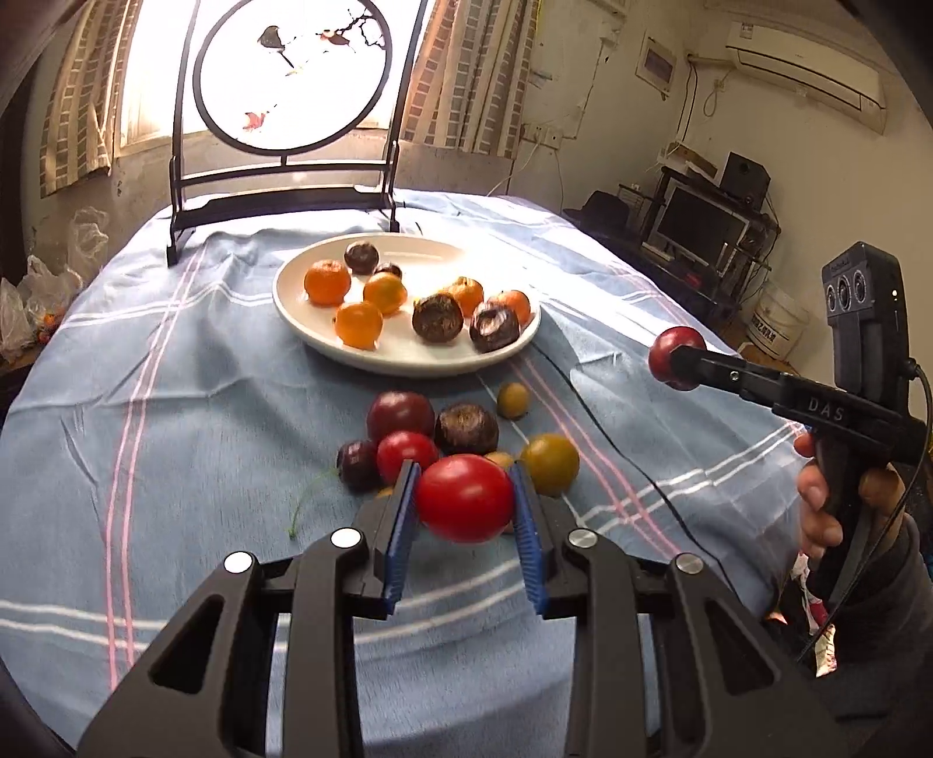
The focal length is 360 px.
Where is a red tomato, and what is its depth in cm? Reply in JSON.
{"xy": [464, 499], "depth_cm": 9.8}
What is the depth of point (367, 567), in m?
0.070
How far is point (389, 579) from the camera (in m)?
0.068
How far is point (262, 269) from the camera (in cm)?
36.7
